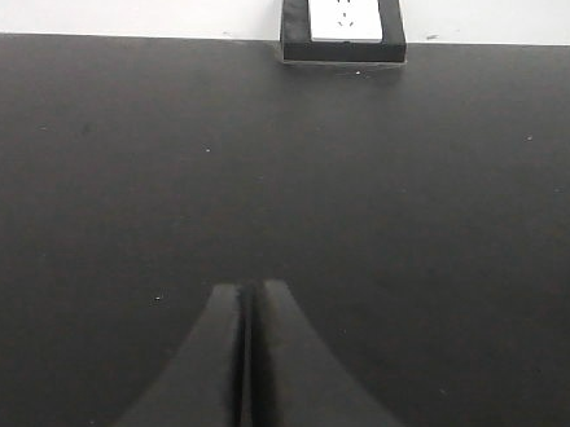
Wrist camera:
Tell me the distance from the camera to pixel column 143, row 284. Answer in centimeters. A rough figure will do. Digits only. 37
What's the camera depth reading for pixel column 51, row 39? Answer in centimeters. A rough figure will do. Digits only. 78
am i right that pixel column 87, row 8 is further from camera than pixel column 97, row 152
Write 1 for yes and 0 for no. 1
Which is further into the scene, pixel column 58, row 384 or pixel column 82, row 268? pixel column 82, row 268
